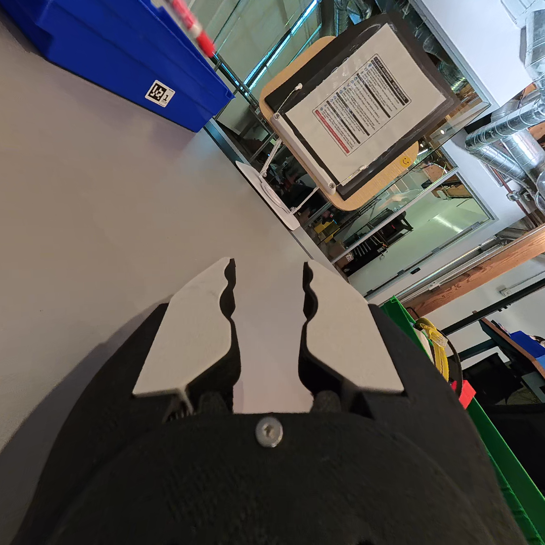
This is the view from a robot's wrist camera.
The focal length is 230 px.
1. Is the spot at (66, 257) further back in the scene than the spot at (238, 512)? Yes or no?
yes
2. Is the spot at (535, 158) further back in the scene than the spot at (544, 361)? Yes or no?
yes
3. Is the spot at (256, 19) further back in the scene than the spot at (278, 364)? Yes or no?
yes
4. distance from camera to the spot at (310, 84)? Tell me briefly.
Approximately 50.3 centimetres.
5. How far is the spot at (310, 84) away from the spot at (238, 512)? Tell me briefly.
Approximately 65.5 centimetres.
